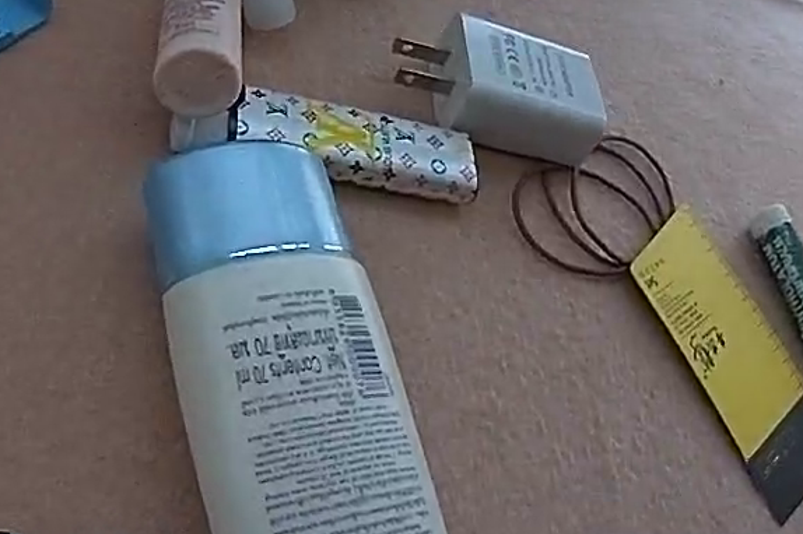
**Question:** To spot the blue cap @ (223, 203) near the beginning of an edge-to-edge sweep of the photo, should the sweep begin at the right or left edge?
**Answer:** left

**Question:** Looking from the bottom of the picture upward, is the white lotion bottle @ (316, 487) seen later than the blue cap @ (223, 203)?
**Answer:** no

